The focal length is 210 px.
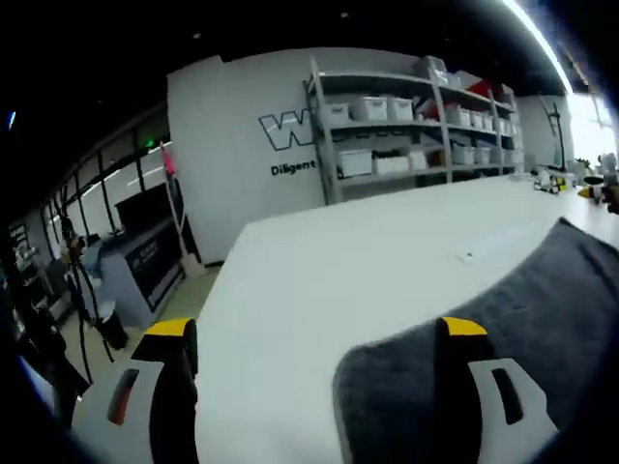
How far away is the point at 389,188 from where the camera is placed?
2.580 metres

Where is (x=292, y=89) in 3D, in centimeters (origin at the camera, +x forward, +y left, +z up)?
(206.3, 25.2, 171.7)

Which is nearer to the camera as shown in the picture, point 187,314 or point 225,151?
point 187,314

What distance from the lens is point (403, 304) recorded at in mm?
243

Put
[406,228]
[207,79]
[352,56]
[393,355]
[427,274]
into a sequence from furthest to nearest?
[352,56] > [207,79] > [406,228] > [427,274] > [393,355]

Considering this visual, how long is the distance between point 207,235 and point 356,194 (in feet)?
6.238

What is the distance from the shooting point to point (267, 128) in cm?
214.0

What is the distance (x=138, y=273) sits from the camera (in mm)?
1224

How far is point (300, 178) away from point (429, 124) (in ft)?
5.455

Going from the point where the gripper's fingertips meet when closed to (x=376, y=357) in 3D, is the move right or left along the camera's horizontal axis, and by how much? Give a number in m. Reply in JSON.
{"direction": "right", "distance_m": 0.068}

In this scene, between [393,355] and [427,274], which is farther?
[427,274]

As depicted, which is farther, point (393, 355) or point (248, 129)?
point (248, 129)

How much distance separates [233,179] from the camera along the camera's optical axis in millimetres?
2193

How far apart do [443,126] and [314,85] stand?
154.8 cm

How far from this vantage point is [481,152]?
2.232 m

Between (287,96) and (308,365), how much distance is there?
2604 millimetres

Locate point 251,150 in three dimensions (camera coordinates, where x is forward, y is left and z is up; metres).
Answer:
(2.167, 0.706, 0.926)

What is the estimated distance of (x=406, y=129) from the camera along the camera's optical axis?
2421 mm

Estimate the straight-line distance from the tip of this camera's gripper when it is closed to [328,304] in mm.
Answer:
164

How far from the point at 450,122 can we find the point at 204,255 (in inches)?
149.04

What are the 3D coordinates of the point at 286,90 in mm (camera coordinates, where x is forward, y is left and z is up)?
(2052, 321, 1696)

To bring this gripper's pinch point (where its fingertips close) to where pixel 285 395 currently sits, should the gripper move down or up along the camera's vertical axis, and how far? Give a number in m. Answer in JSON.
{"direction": "down", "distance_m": 0.108}

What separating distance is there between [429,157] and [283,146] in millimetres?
2109

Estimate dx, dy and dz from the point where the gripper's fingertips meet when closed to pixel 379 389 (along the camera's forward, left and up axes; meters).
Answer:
(0.014, -0.063, -0.093)

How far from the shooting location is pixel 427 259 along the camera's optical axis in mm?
328

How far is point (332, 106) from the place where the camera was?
5.852 ft

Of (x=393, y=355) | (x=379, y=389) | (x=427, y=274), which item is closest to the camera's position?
(x=379, y=389)
